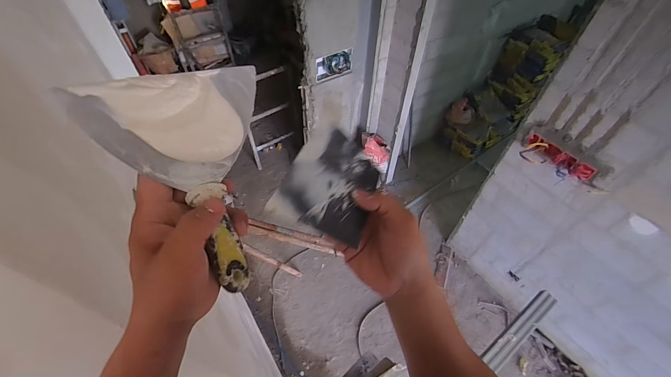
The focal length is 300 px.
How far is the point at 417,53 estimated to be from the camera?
2.369m

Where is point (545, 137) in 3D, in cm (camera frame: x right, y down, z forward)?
(128.5, -31.1, 182.2)

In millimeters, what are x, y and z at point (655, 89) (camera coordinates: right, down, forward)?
(1398, -433, 1299)

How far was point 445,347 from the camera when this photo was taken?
323 millimetres

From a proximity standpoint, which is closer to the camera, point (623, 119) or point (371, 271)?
point (371, 271)

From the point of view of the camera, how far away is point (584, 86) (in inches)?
60.27

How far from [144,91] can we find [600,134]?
2091 millimetres

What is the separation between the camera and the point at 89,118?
211 millimetres

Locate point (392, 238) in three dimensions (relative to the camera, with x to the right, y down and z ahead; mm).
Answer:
(59, 52, 308)

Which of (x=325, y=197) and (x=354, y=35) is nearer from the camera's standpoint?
(x=325, y=197)

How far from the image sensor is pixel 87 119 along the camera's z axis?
21.1 cm

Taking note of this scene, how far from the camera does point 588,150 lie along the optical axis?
1.693 meters

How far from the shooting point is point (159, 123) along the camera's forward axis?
0.229 m

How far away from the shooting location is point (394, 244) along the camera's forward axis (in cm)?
30.7

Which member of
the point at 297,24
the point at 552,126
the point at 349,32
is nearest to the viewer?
the point at 552,126

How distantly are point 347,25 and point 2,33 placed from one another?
194.6 cm

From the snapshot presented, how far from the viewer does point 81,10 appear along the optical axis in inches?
52.47

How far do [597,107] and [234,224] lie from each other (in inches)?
77.20

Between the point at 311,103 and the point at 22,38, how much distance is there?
5.965 feet

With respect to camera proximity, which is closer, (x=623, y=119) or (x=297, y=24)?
(x=623, y=119)

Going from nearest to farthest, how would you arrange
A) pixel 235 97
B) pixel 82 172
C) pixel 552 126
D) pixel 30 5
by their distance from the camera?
pixel 235 97, pixel 82 172, pixel 30 5, pixel 552 126

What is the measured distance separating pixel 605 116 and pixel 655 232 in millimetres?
636

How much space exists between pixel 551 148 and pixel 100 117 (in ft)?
7.112
